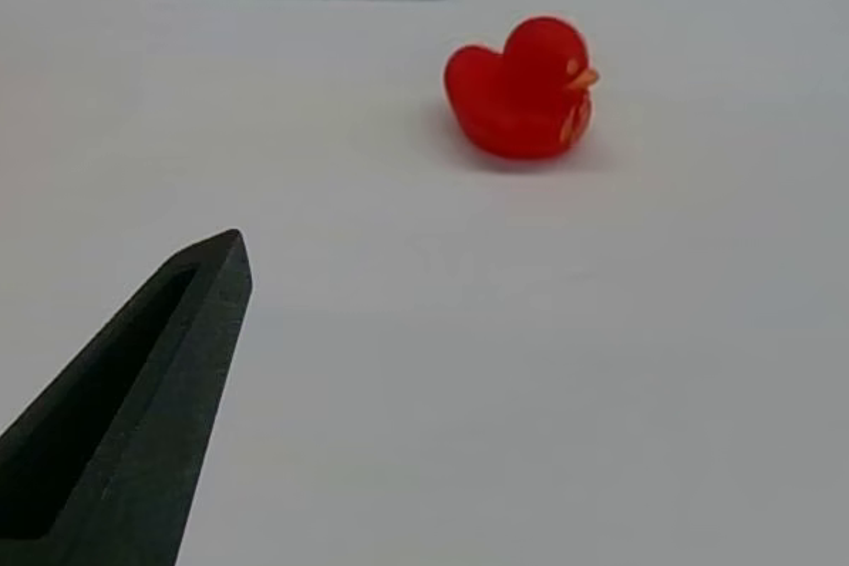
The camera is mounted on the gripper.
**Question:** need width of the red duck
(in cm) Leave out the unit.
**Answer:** 5

